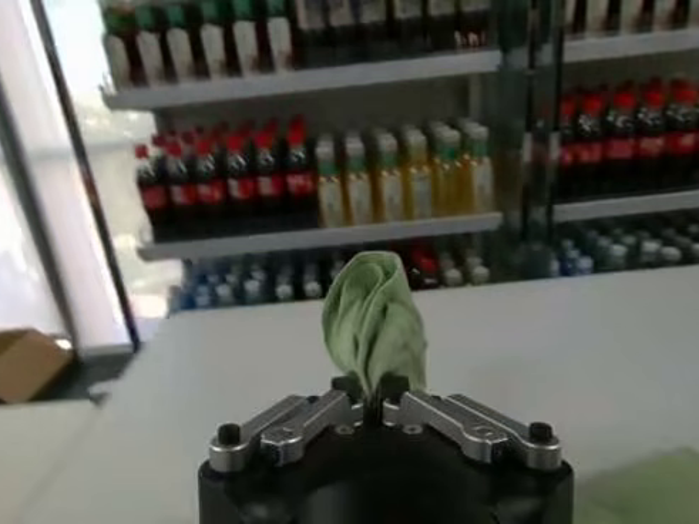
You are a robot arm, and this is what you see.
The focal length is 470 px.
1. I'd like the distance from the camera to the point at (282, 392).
18.2in.
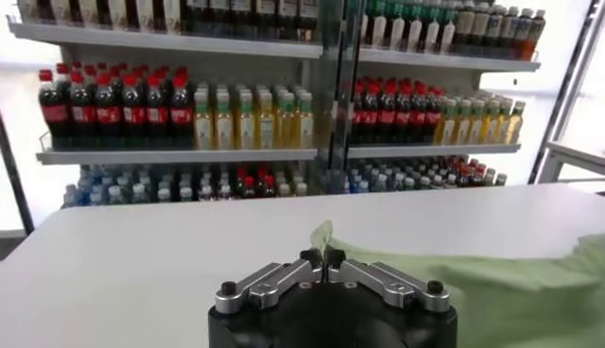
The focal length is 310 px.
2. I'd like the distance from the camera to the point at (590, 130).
89.2in.
